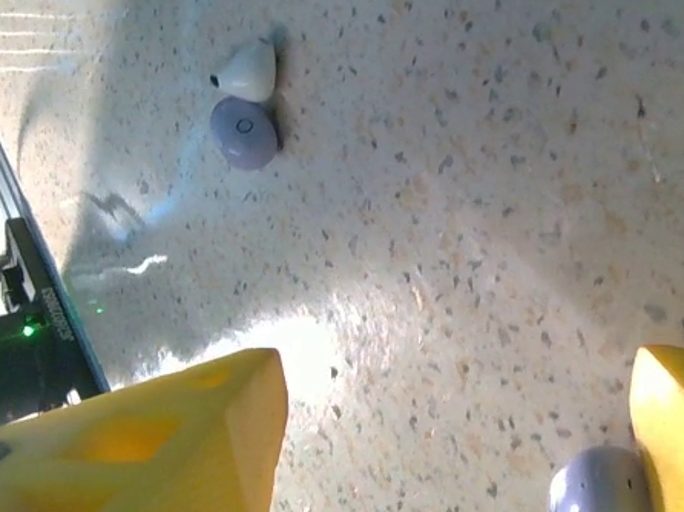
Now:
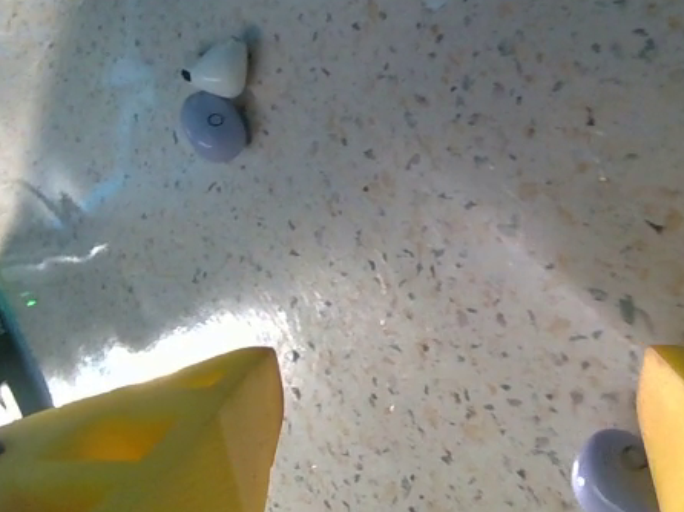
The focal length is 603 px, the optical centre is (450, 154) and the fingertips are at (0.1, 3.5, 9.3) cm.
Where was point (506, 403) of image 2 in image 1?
[555, 434]
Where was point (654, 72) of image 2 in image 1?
out of view
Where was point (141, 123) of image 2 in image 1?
[182, 132]
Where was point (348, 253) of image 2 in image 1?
[382, 265]
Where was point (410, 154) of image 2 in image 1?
[442, 156]
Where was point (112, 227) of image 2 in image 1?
[160, 237]
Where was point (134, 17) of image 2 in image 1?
[171, 25]
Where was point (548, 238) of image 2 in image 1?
[596, 248]
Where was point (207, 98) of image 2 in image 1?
[236, 104]
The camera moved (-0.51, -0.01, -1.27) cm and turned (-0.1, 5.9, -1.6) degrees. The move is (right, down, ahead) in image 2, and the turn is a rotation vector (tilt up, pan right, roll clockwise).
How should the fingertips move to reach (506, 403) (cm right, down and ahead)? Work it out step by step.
In image 1: (555, 434)
Lens distortion: small
Corrected for the turn = (555, 434) rotated by (0.1, -5.9, 1.6) degrees = (484, 431)
Disparity in y = 431 - 403 = 28 px
Pixels from centre = 431 - 154 = 277 px
Depth = (focal length · move down - pixels from centre · move ahead) / disparity = (603 · (-0.01) - 277 · (-1.27)) / 28 = (-6.03 - (-351.79)) / 28 = 345.76 / 28 = 12.3 cm
Right of the camera = (x - centre x) · depth / focal length = (506 - 450) · 12.3 / 603 = 1.1 cm
Down from the camera = (y - centre y) · depth / focal length = (403 - 154) · 12.3 / 603 = 5.1 cm
Offset = (right, down, depth) - fingertips = (1.1, 5.1, 12.3) - (0.1, 3.5, 9.3) = (1.0, 1.6, 3.0) cm
Between the fingers? no
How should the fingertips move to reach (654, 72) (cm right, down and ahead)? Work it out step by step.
In image 1: out of view, so can't triangulate
Depth ≈ 9.8 cm
Right of the camera = (x - centre x) · depth / focal length = (654 - 450) · 9.8 / 603 = 3.3 cm
Down from the camera = (y - centre y) · depth / focal length = (72 - 154) · 9.8 / 603 = -1.3 cm
Offset = (right, down, depth) - fingertips = (3.3, -1.3, 9.8) - (0.1, 3.5, 9.3) = (3.2, -4.8, 0.5) cm
Between the fingers? no
